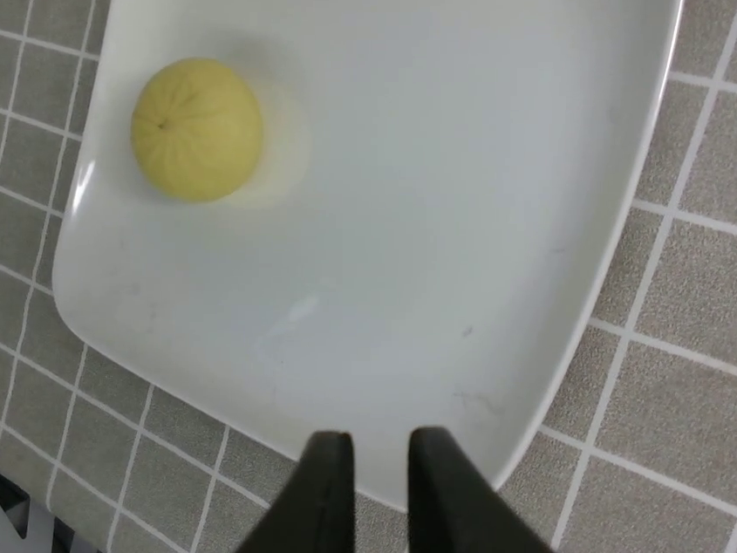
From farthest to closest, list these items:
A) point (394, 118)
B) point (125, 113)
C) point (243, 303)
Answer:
1. point (125, 113)
2. point (243, 303)
3. point (394, 118)

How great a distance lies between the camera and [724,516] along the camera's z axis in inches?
9.56

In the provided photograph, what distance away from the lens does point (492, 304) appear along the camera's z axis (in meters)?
0.278

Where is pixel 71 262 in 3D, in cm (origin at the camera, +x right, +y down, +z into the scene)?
(-13.7, -0.6, 36.3)

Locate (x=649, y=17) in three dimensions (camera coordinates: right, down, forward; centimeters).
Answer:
(8.4, -7.8, 24.2)

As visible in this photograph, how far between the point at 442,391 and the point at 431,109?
0.338 feet

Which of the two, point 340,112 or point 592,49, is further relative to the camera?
point 340,112

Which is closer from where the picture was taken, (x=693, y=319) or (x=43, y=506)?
(x=693, y=319)

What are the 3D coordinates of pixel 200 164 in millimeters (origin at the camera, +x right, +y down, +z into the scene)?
(-64, -43, 301)

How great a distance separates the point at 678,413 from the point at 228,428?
185 millimetres

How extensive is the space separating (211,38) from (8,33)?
6.03 inches

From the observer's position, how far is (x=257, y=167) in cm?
33.2

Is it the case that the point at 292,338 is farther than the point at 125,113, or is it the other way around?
the point at 125,113

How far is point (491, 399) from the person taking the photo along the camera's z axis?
0.270 meters

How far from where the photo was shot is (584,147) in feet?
0.859

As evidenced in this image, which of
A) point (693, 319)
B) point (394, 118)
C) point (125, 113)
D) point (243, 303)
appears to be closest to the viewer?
point (693, 319)

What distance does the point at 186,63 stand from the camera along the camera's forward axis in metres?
0.312

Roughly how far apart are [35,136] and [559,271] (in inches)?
11.46

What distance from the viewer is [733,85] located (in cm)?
24.5

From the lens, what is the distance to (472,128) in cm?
28.4

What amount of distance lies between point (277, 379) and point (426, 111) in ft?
0.401

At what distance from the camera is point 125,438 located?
14.75 inches

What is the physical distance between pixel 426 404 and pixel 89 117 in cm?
20.7
